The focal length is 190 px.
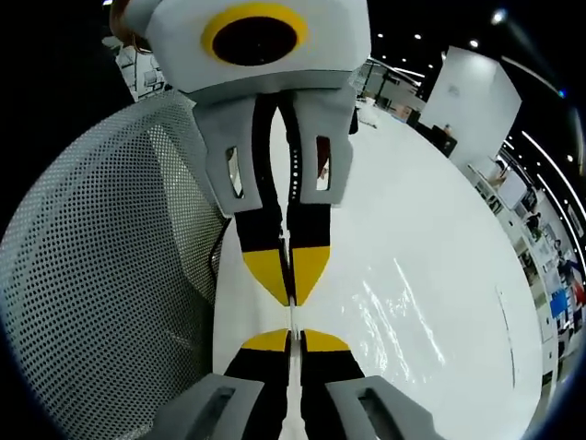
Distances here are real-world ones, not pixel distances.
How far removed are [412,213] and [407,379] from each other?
300 mm

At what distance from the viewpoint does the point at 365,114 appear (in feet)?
2.43

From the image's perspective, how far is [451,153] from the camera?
1718 mm

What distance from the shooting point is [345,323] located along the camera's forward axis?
171 mm

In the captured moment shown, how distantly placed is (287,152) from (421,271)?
0.32 m

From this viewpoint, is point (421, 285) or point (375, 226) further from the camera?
point (375, 226)

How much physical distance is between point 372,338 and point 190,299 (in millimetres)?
190

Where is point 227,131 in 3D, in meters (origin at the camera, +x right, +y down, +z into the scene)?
(-0.033, -0.045, 0.087)

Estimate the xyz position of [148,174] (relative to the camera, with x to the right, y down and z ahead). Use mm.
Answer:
(-133, -45, 141)

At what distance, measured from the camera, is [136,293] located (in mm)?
104

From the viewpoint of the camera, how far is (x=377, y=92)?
4432 mm

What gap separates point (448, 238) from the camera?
1.044ft

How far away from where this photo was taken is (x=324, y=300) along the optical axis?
0.18 m

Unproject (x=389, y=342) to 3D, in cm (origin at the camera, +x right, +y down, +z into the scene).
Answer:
(10.4, 13.0, 16.0)

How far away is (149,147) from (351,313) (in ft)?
0.86

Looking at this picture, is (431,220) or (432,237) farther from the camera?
(431,220)

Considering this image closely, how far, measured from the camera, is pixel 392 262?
0.24m

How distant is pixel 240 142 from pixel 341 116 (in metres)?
0.05

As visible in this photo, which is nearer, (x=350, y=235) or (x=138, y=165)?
(x=138, y=165)

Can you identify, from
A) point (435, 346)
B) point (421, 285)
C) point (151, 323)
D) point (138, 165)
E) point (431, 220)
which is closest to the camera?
point (151, 323)

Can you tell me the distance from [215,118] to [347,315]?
0.20 metres

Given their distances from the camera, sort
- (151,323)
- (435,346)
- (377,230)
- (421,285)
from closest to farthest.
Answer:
1. (151,323)
2. (435,346)
3. (421,285)
4. (377,230)

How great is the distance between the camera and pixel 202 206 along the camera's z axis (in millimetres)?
215
